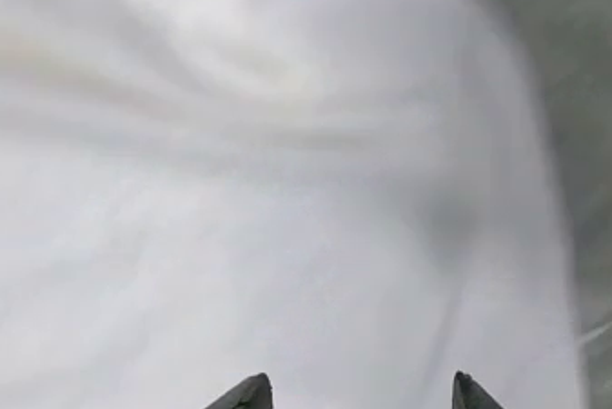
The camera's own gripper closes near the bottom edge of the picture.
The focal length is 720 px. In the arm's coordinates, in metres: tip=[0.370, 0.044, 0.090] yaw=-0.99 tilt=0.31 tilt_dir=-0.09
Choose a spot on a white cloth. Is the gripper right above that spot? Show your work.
White cloth: at (146, 139)
Going straight down, the gripper lands at: (317, 209)
Gap right in the picture ≈ -0.044 m
Gap up in the picture ≈ 0.026 m
Picture right, in the arm's axes = (cos(yaw), sin(yaw)) = (cos(-0.99), sin(-0.99)) = (0.549, -0.836)
Picture up, in the arm's axes = (-sin(yaw), cos(yaw)) = (0.836, 0.549)
Move = gap right × picture right + gap up × picture up = -0.044 × (0.549, -0.836) + 0.026 × (0.836, 0.549) = (-0.002, 0.051) m
Goal = tip + move = (0.370, 0.044) + (-0.002, 0.051) = (0.368, 0.095) m
Length of the move = √((-0.002)² + 0.051²) = 0.051 m
Lined up (within 0.02 m)? 0.051 ≥ 0.02, so no
